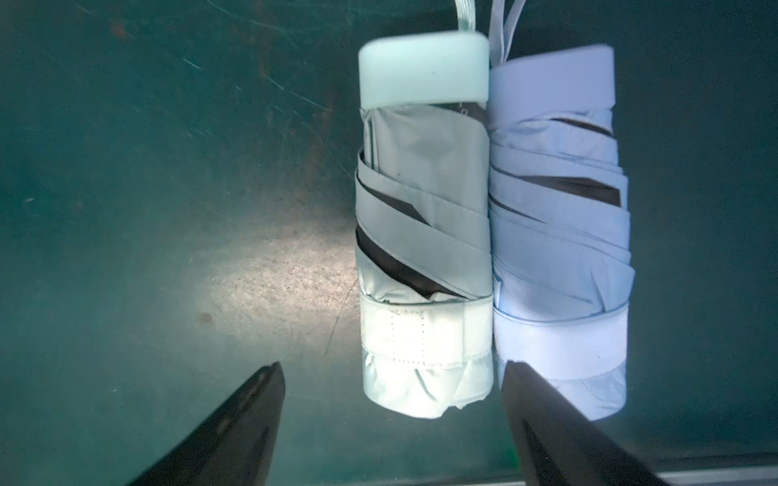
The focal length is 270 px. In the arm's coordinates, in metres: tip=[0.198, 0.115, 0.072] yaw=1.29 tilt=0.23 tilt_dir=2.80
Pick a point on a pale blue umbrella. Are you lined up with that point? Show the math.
Pale blue umbrella: at (560, 235)
Spot straight below the gripper: (389, 334)
Gap right in the image ≈ 0.072 m
Gap up in the image ≈ 0.043 m
Image right, in the arm's axes = (cos(yaw), sin(yaw)) = (cos(1.29), sin(1.29)) = (0.277, 0.961)
Image up, in the arm's axes = (-sin(yaw), cos(yaw)) = (-0.961, 0.277)
Move = gap right × image right + gap up × image up = 0.072 × (0.277, 0.961) + 0.043 × (-0.961, 0.277) = (-0.021, 0.081) m
Target = tip + move = (0.198, 0.115) + (-0.021, 0.081) = (0.177, 0.196) m
Distance to move = √((-0.021)² + 0.081²) = 0.084 m
Lined up (within 0.02 m)? 0.084 ≥ 0.02, so no
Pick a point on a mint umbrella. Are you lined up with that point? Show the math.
Mint umbrella: at (424, 235)
Spot straight below the gripper: (389, 334)
Gap right in the image ≈ 0.014 m
Gap up in the image ≈ 0.044 m
Image right, in the arm's axes = (cos(yaw), sin(yaw)) = (cos(1.29), sin(1.29)) = (0.277, 0.961)
Image up, in the arm's axes = (-sin(yaw), cos(yaw)) = (-0.961, 0.277)
Move = gap right × image right + gap up × image up = 0.014 × (0.277, 0.961) + 0.044 × (-0.961, 0.277) = (-0.038, 0.026) m
Target = tip + move = (0.198, 0.115) + (-0.038, 0.026) = (0.160, 0.141) m
Distance to move = √((-0.038)² + 0.026²) = 0.046 m
Lined up (within 0.02 m)? 0.046 ≥ 0.02, so no
